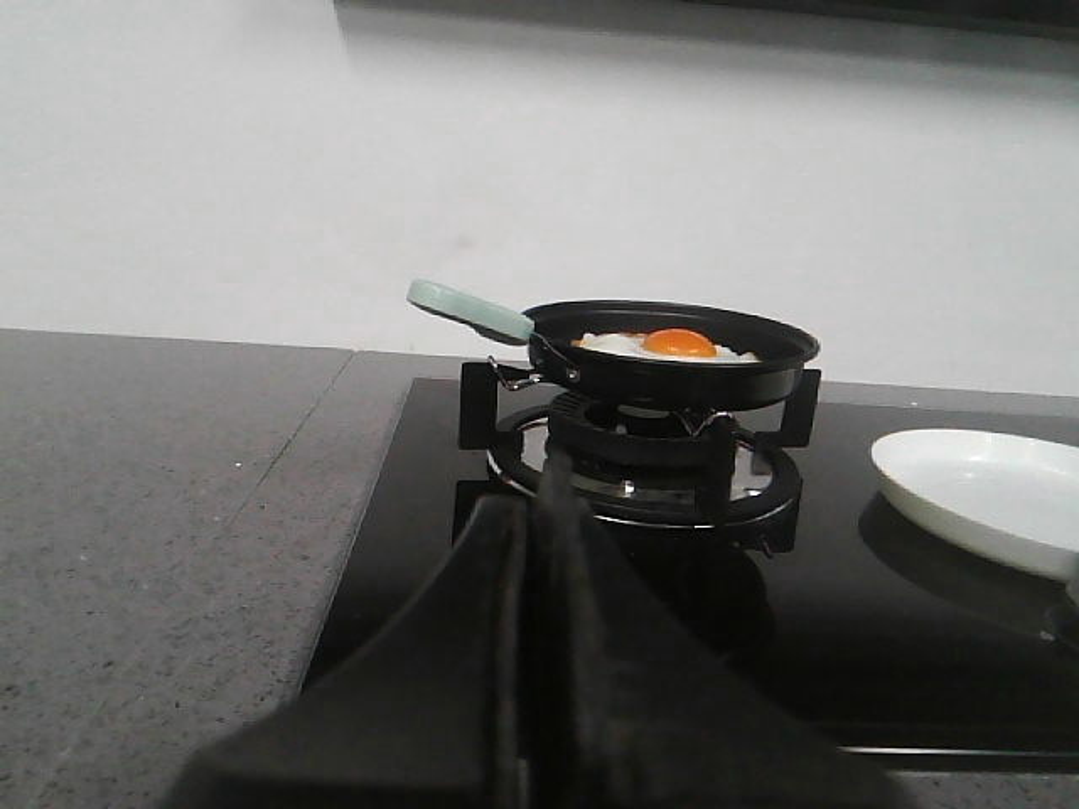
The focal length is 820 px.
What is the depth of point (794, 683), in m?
0.295
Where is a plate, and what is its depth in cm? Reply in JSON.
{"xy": [995, 492], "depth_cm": 49.0}
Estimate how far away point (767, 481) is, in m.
0.464
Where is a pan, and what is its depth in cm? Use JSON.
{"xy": [631, 380], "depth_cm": 39.2}
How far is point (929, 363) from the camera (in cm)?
77.7
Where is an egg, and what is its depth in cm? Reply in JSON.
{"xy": [668, 344], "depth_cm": 47.4}
